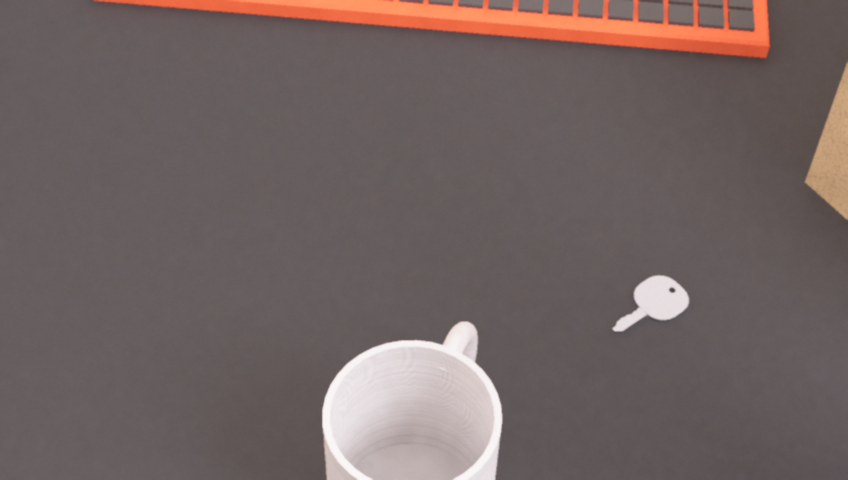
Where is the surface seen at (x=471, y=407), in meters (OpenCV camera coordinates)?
(0.022, 0.078, 0.663)

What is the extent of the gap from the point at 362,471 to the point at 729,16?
1.277ft

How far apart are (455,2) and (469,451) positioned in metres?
0.330

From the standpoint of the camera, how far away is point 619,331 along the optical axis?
2.504 feet

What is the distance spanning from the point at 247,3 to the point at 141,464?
0.328m

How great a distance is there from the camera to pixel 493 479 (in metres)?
0.646

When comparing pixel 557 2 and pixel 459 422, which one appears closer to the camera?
pixel 459 422

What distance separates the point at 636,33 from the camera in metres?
0.890

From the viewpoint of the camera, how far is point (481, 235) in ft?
2.640

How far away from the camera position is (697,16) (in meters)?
0.899

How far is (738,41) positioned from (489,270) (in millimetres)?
235

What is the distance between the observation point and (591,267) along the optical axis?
792 millimetres

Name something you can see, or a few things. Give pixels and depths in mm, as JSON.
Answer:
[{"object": "key", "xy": [655, 302], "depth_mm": 775}]

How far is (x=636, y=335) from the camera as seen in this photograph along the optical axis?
30.09 inches

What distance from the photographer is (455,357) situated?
2.111 feet

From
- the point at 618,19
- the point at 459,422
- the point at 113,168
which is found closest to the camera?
the point at 459,422

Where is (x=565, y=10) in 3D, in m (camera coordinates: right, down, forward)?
(0.089, -0.145, 0.896)

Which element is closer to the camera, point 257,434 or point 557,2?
point 257,434
